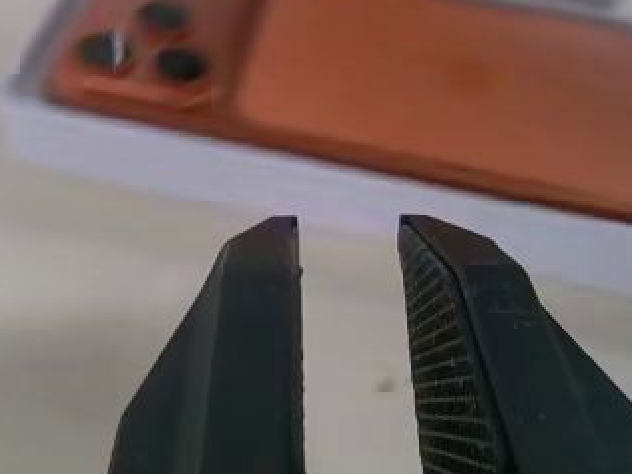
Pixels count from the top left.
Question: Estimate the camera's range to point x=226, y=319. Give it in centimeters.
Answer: Its depth is about 7.1 cm.

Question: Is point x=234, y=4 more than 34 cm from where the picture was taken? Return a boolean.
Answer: False

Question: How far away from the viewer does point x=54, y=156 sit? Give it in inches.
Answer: Estimated at 7.3 in.

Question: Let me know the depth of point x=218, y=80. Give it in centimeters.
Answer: Somewhere near 18.8 cm.

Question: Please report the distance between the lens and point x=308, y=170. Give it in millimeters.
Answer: I'd estimate 178 mm.

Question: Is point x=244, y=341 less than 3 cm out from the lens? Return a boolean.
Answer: False

